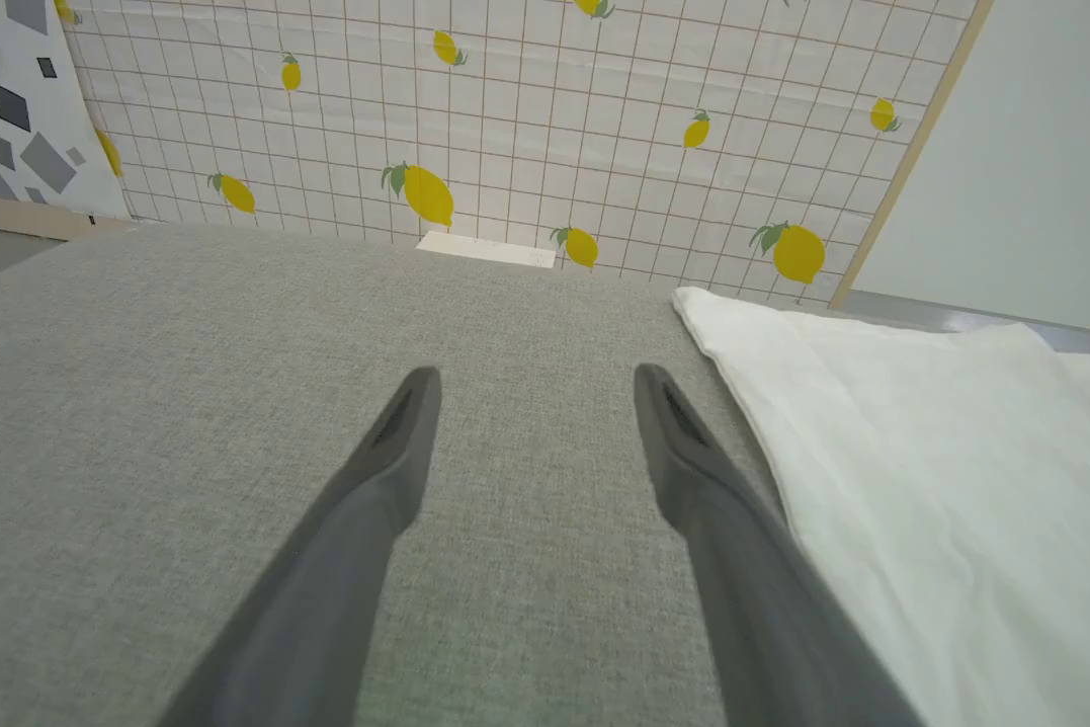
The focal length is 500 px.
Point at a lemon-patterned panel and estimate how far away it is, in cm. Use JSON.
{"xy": [519, 123], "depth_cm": 72.8}
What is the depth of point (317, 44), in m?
0.704
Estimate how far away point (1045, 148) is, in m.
0.776
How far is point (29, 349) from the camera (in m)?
0.216
